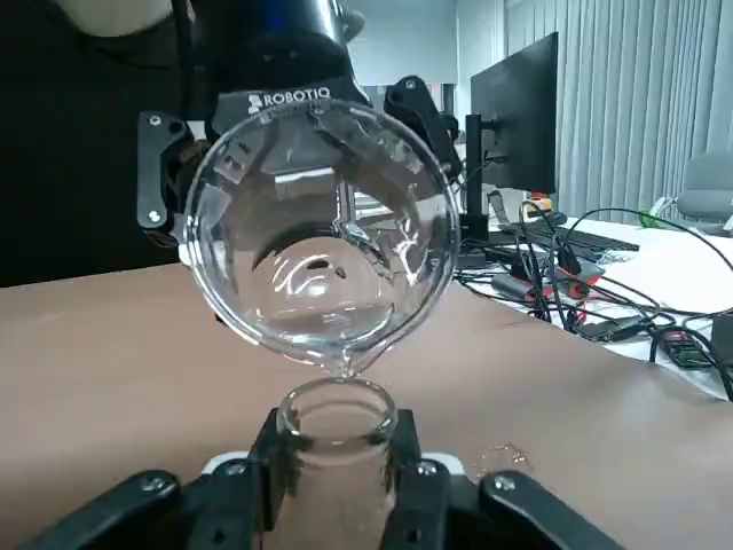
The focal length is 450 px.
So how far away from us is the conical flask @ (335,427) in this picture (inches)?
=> Approximately 5.5 inches.
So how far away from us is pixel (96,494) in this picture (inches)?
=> Somewhere near 13.4 inches.
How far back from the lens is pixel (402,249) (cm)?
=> Approximately 17.2 centimeters.
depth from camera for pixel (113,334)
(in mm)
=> I'd say 700 millimeters.
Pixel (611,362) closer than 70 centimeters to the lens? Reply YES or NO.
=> YES
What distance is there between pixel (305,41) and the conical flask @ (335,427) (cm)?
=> Roughly 15.2 centimeters in a straight line.
